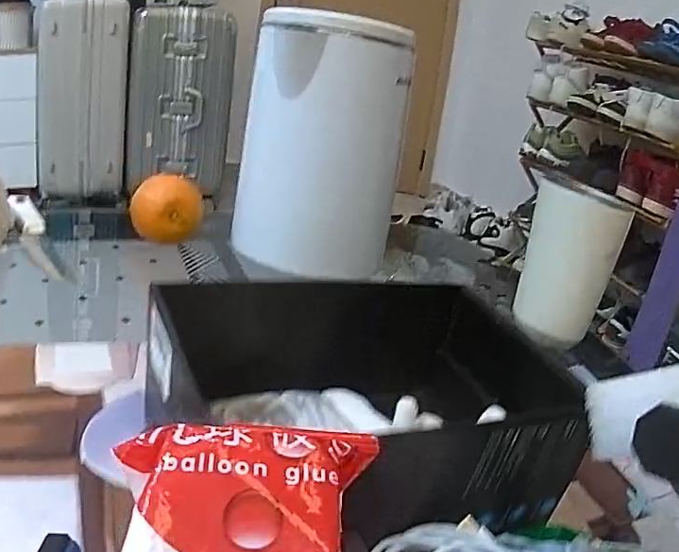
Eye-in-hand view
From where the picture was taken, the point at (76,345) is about 0.320 meters away.
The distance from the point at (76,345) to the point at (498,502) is 0.250 meters.
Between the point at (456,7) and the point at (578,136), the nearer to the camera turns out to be the point at (578,136).
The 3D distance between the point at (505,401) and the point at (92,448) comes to 0.207 meters.
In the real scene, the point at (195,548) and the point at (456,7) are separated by 2.916 meters, point to point.
